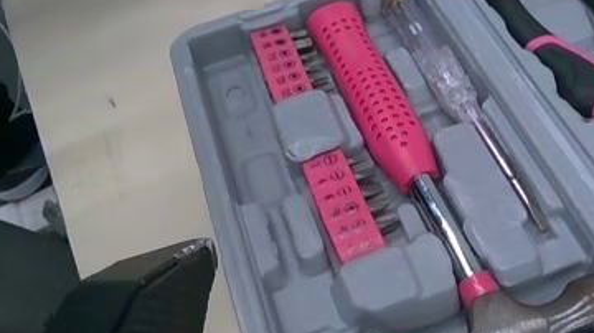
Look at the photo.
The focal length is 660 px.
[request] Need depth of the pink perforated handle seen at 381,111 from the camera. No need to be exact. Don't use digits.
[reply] twenty-five centimetres
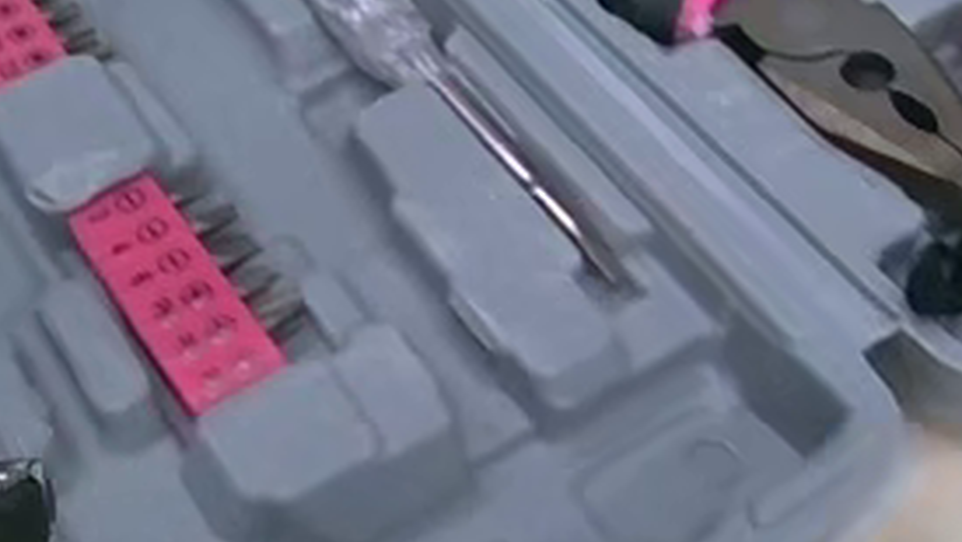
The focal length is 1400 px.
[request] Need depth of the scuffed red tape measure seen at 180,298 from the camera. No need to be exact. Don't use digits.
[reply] twenty-one centimetres
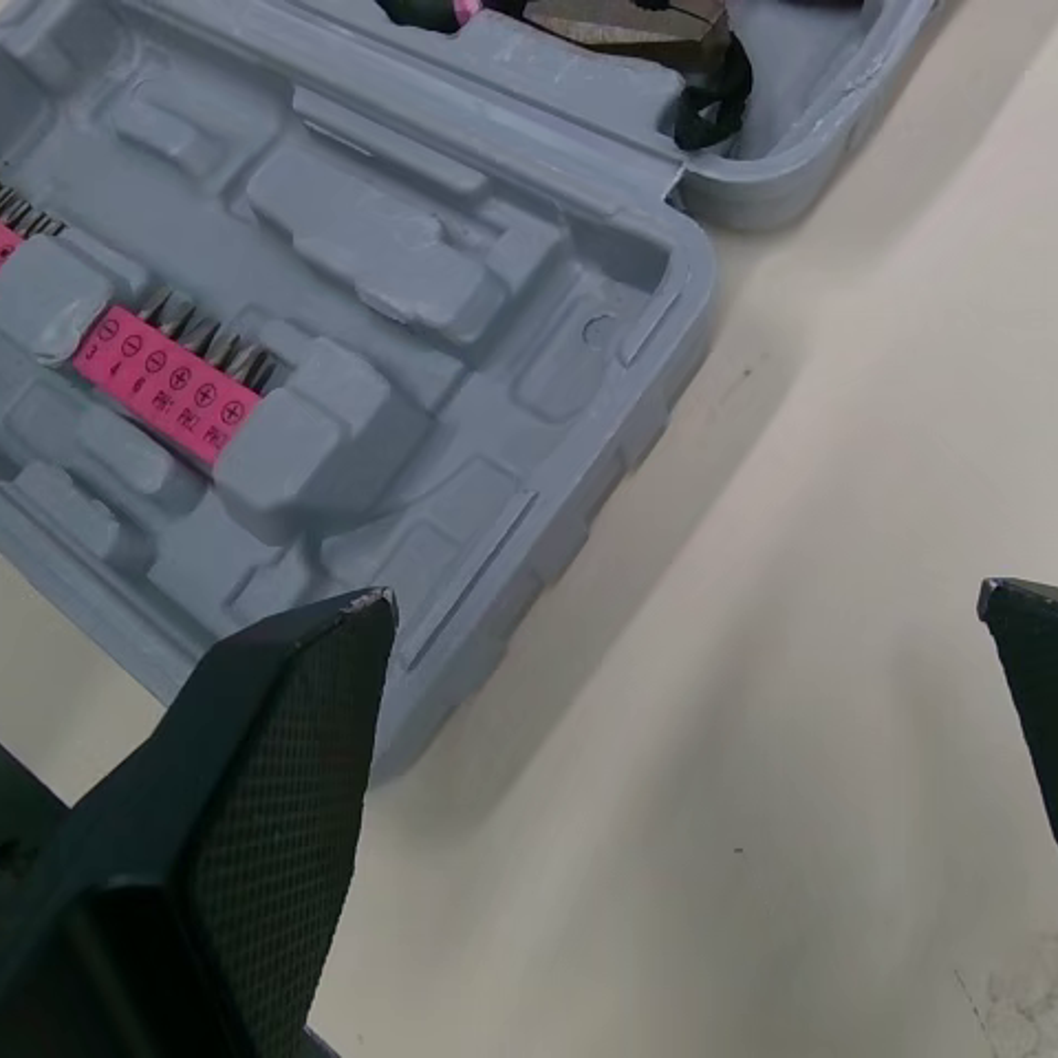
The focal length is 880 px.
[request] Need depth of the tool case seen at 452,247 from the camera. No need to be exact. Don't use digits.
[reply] seventeen centimetres
